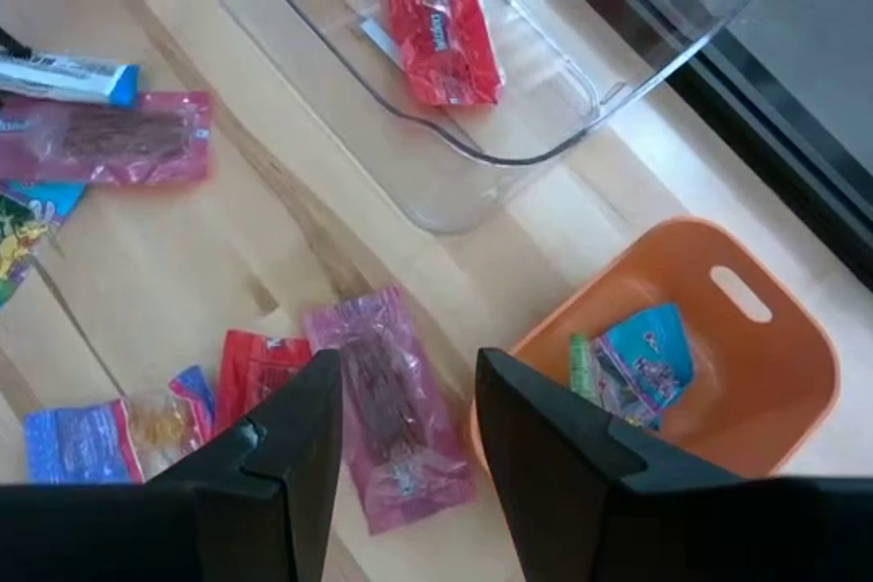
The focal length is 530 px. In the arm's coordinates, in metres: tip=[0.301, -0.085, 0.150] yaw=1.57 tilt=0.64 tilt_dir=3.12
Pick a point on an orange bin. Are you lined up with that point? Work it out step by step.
Orange bin: pixel (757, 401)
Where the gripper would land, going straight down: (388, 413)
Gap right in the picture ≈ 0.176 m
Gap up in the picture ≈ 0.005 m
Picture right, in the arm's axes = (cos(yaw), sin(yaw)) = (cos(1.57), sin(1.57)) = (0.001, 1.000)
Picture up, in the arm's axes = (-sin(yaw), cos(yaw)) = (-1.000, 0.001)
Move = gap right × picture right + gap up × picture up = 0.176 × (0.001, 1.000) + 0.005 × (-1.000, 0.001) = (-0.005, 0.176) m
Target = tip + move = (0.301, -0.085) + (-0.005, 0.176) = (0.296, 0.091) m
Length of the move = √((-0.005)² + 0.176²) = 0.176 m
Lined up (within 0.02 m)? 0.176 ≥ 0.02, so no
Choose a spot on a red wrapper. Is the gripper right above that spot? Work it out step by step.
Red wrapper: pixel (437, 26)
Where the gripper would land, going straight down: (388, 413)
Gap right in the picture ≈ 0.029 m
Gap up in the picture ≈ 0.219 m
Picture right, in the arm's axes = (cos(yaw), sin(yaw)) = (cos(1.57), sin(1.57)) = (0.001, 1.000)
Picture up, in the arm's axes = (-sin(yaw), cos(yaw)) = (-1.000, 0.001)
Move = gap right × picture right + gap up × picture up = 0.029 × (0.001, 1.000) + 0.219 × (-1.000, 0.001) = (-0.219, 0.029) m
Target = tip + move = (0.301, -0.085) + (-0.219, 0.029) = (0.082, -0.056) m
Length of the move = √((-0.219)² + 0.029²) = 0.221 m
Lined up (within 0.02 m)? 0.221 ≥ 0.02, so no
